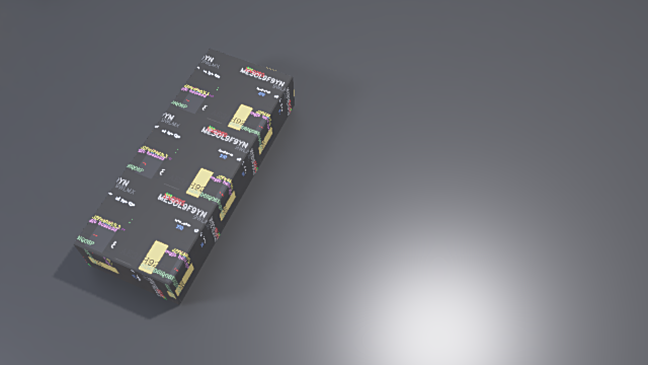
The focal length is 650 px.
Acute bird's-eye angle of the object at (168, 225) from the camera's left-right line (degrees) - 67 degrees
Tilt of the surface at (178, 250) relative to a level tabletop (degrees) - 0 degrees
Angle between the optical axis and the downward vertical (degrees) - 31 degrees
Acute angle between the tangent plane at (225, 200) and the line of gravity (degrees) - 2 degrees
